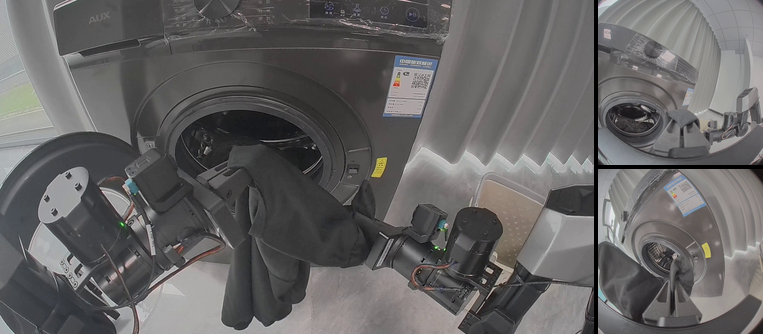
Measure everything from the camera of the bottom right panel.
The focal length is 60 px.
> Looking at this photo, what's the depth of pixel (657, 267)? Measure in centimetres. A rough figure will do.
42 cm.
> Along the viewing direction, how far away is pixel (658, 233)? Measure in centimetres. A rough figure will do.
About 19 cm.
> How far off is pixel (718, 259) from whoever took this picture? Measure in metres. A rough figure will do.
Maybe 0.18 m.
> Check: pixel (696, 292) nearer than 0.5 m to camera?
Yes.
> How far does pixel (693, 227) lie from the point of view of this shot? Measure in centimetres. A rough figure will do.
Estimated at 15 cm.
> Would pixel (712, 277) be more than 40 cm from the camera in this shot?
No.
